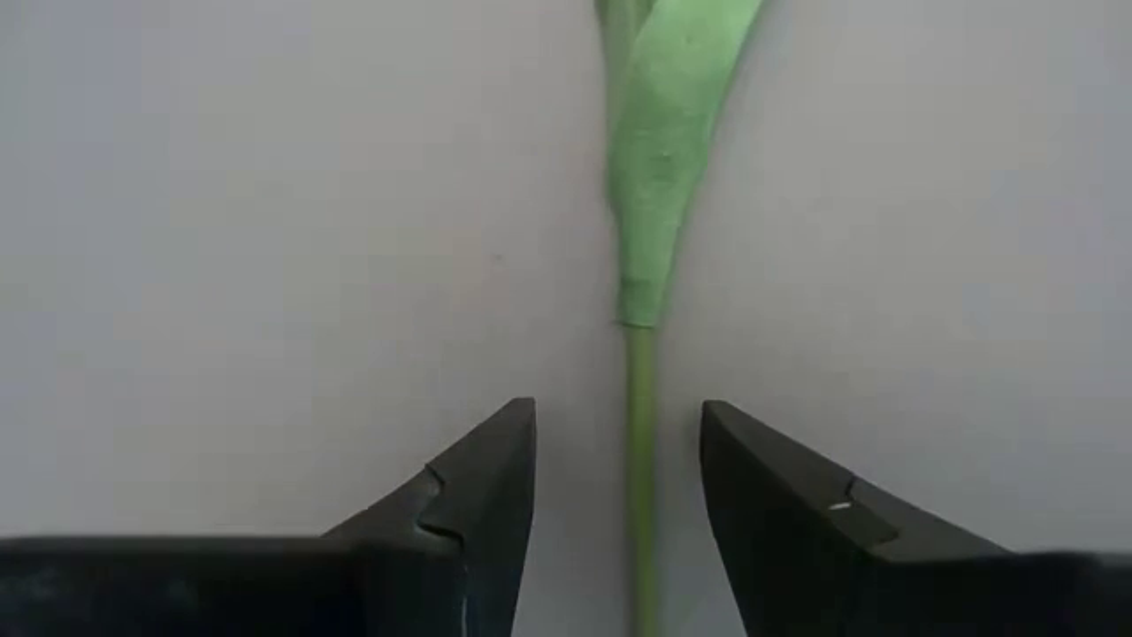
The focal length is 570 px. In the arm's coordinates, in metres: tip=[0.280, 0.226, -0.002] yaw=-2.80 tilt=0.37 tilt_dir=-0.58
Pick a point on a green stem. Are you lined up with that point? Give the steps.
Green stem: at (639, 335)
Where the gripper would land: (625, 415)
Error right in the image ≈ 0.003 m
Error up in the image ≈ 0.016 m
Image right, in the arm's axes = (cos(yaw), sin(yaw)) = (cos(-2.80), sin(-2.80)) = (-0.942, -0.335)
Image up, in the arm's axes = (-sin(yaw), cos(yaw)) = (0.335, -0.942)
Move = error right × image right + error up × image up = 0.003 × (-0.942, -0.335) + 0.016 × (0.335, -0.942) = (0.003, -0.016) m
Goal = tip + move = (0.280, 0.226) + (0.003, -0.016) = (0.283, 0.210) m
Length of the move = √(0.003² + (-0.016)²) = 0.016 m
Lined up (within 0.02 m)? 0.016 < 0.02, so yes
